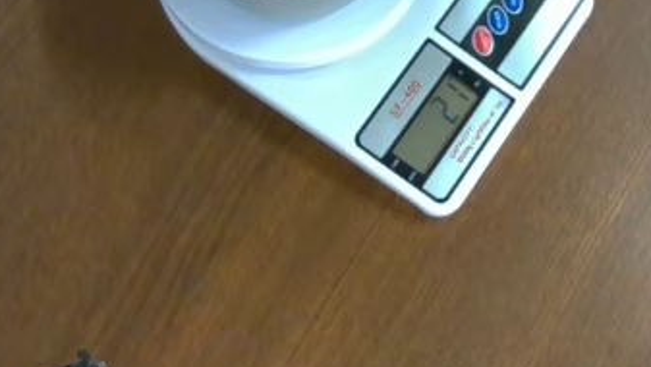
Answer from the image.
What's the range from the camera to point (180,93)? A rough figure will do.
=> 353 mm
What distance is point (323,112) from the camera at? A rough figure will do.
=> 315 mm
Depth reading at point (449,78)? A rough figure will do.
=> 316 mm
